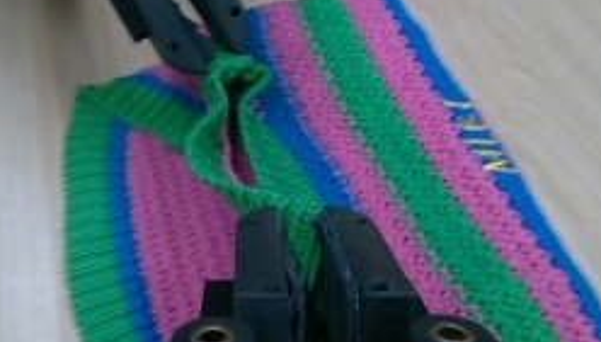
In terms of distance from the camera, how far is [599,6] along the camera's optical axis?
270 mm

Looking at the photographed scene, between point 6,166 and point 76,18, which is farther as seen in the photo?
point 76,18

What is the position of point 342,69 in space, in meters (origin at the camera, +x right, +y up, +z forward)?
(0.017, 0.040, 0.217)

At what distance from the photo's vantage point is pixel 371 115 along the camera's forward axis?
0.674ft

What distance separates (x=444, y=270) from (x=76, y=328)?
118mm

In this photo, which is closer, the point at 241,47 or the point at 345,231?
the point at 345,231

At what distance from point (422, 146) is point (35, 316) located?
0.14 m

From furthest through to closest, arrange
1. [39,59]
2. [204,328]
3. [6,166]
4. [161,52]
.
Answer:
[39,59] → [6,166] → [161,52] → [204,328]

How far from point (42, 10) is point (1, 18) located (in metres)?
0.02

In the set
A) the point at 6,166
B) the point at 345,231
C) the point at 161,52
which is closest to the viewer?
the point at 345,231

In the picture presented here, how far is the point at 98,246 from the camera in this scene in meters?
0.17

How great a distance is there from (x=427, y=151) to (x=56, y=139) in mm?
138

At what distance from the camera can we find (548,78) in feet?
0.78

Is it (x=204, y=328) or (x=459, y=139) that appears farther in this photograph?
(x=459, y=139)

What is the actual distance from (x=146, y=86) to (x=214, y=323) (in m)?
0.15

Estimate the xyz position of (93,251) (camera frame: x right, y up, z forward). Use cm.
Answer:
(-6.9, -2.6, 16.8)

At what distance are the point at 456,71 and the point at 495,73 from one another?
0.02 meters

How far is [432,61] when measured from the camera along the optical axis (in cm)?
22.5

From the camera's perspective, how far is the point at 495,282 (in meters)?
0.17

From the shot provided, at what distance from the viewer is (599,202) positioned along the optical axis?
204 mm

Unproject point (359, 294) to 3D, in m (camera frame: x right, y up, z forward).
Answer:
(0.008, -0.018, 0.075)

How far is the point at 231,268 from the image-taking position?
16.6cm

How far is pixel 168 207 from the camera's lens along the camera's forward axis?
0.18 m
